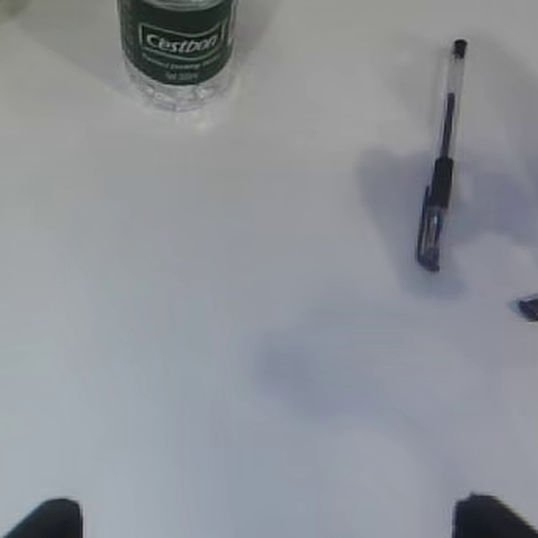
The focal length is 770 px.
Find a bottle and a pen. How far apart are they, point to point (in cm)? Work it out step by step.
Bottle: pixel (175, 39), depth ≈ 37.2 cm
Pen: pixel (438, 191), depth ≈ 41.7 cm
Offset in the image plane ≈ 15.1 cm
Depth offset = 41.7 − 37.2 = 4.5 cm
Total distance = √(offset in the image plane² + depth offset²) = √(15.1² + 4.5²) = 15.8 cm
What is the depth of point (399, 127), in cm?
43.7
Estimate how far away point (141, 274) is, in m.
0.394
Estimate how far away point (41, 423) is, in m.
0.365
